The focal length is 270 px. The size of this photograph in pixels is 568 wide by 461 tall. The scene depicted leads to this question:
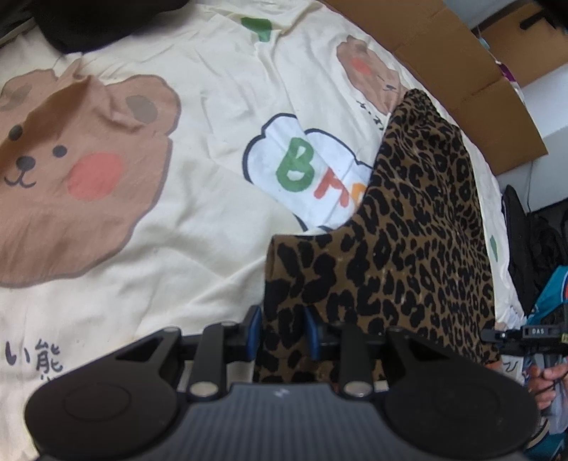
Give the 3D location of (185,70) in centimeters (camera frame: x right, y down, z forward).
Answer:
(-8.3, -15.5, 17.6)

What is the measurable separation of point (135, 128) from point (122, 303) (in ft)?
0.37

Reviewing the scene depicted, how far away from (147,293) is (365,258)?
143 millimetres

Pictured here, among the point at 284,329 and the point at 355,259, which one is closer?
the point at 284,329

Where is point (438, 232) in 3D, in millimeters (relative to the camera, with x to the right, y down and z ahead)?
(177, -20, 258)

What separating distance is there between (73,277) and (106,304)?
0.082ft

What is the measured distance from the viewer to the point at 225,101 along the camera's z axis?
18.7cm

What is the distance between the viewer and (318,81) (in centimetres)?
25.3

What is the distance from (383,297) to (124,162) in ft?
0.66

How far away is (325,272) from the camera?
15.3 cm

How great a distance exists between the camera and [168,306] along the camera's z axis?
0.438ft

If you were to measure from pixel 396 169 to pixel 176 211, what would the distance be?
21.0 centimetres

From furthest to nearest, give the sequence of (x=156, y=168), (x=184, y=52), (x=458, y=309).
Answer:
(x=458, y=309), (x=184, y=52), (x=156, y=168)

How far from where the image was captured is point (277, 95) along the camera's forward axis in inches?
8.36

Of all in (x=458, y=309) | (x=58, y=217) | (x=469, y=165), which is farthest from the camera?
(x=469, y=165)

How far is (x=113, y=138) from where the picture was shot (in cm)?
13.5

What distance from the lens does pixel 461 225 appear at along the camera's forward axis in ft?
1.06

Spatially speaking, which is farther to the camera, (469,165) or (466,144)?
(466,144)

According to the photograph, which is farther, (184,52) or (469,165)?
(469,165)

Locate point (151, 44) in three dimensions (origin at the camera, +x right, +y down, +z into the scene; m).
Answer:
(-0.122, -0.194, 0.166)

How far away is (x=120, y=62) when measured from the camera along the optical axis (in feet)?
0.49

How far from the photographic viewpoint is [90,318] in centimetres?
11.3

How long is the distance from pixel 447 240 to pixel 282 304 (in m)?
0.24
